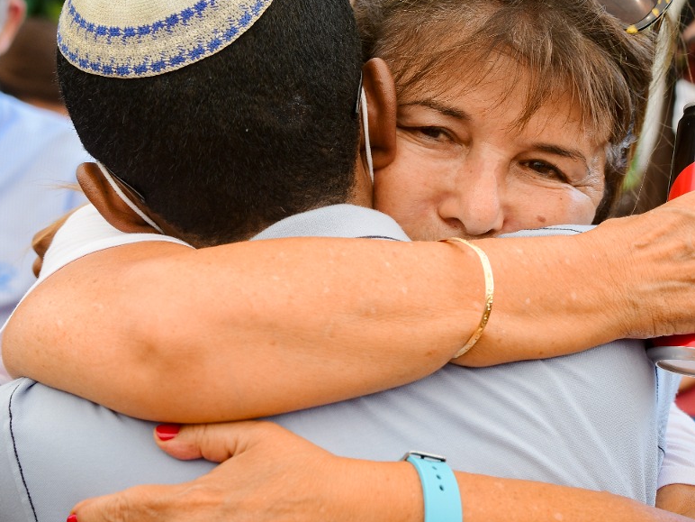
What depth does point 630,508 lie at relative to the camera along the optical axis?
1416mm

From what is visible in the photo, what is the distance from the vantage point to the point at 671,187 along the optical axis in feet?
5.36

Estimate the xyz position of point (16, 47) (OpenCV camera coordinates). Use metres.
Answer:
(-1.78, -1.15, 5.51)

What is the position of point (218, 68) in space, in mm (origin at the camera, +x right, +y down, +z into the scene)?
(-164, -243, 1298)

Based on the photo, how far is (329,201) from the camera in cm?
146

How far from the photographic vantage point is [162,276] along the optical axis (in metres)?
1.33

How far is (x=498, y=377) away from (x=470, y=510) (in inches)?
7.4

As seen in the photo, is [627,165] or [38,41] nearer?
[627,165]

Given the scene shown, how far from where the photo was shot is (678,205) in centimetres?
152

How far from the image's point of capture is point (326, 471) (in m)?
1.32

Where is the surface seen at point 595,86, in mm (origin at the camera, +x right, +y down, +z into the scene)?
(430, -303, 1785)

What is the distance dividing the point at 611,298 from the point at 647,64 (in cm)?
73

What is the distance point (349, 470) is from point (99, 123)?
22.5 inches

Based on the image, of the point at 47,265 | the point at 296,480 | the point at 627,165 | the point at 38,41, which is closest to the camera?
the point at 296,480

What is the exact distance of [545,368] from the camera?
141cm

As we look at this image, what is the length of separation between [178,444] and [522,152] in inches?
30.4

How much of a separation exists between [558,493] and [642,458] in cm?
17

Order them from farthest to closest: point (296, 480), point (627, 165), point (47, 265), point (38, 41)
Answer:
point (38, 41)
point (627, 165)
point (47, 265)
point (296, 480)

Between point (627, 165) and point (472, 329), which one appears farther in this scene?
point (627, 165)

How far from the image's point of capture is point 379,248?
4.49 feet

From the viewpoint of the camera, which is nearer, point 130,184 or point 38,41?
point 130,184

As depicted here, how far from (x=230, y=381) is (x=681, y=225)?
27.2 inches

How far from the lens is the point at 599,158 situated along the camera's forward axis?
6.13 ft
